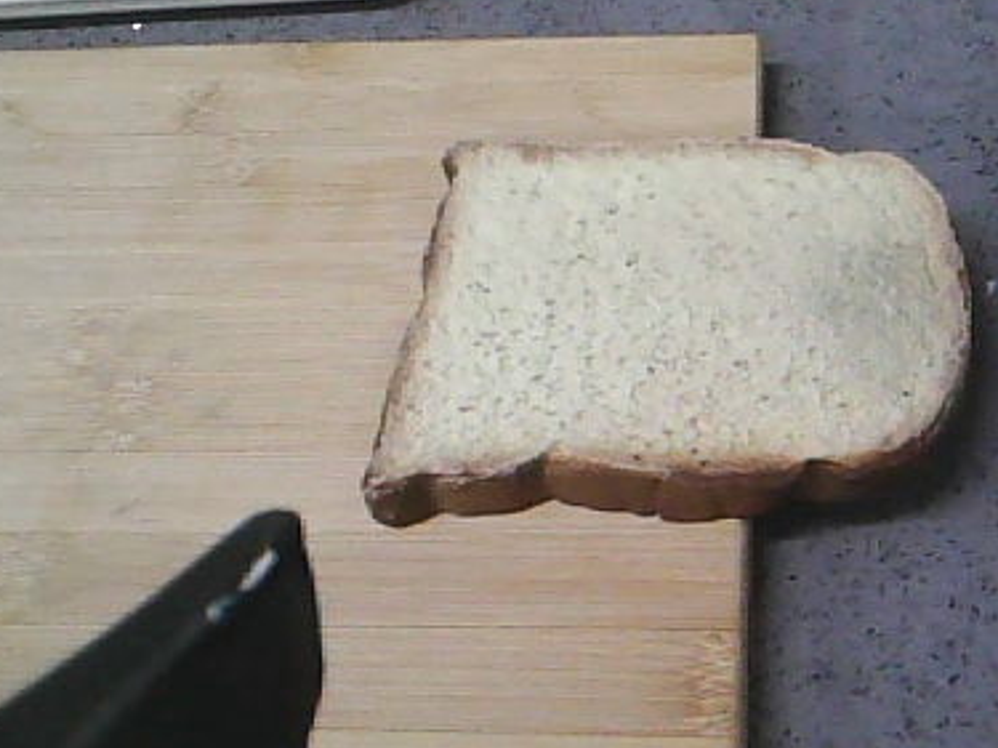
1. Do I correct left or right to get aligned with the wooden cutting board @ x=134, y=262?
left
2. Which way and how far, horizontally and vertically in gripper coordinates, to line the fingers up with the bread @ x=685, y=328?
0.7 cm to the left / 6.3 cm down
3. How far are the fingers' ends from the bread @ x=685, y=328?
20.3 cm
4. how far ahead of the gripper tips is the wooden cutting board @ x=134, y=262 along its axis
24.5 cm
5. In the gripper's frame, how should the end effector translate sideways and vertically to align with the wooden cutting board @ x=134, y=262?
16.3 cm to the left / 6.7 cm down
